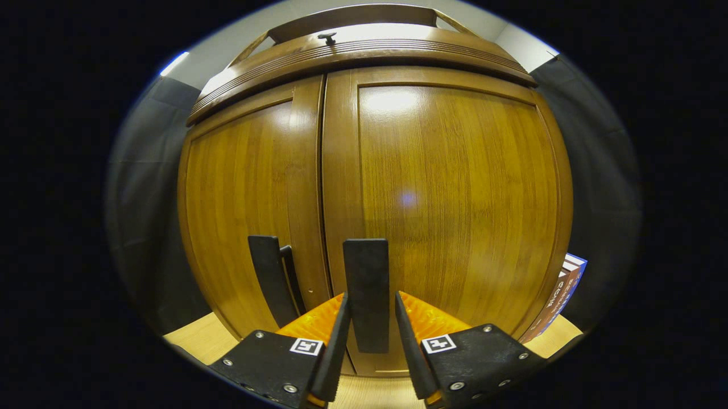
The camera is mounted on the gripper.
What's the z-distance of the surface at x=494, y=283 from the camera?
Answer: 6.0 in.
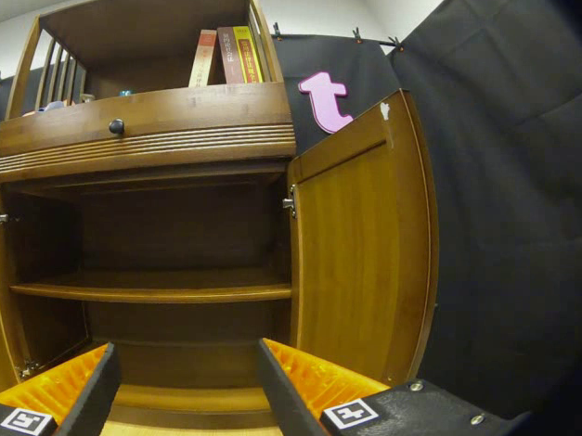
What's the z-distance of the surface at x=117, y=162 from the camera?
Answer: 16.4 in.
